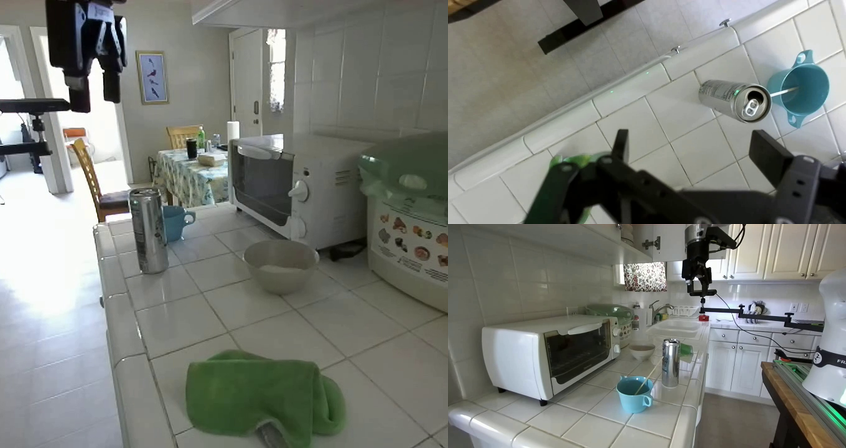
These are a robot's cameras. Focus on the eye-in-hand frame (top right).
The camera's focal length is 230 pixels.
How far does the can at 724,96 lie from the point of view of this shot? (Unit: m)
0.344 m
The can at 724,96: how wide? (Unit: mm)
56 mm
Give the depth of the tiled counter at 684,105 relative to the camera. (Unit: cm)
46.4 cm
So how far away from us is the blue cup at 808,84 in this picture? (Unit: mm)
443 mm
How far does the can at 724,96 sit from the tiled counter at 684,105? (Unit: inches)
5.0 in
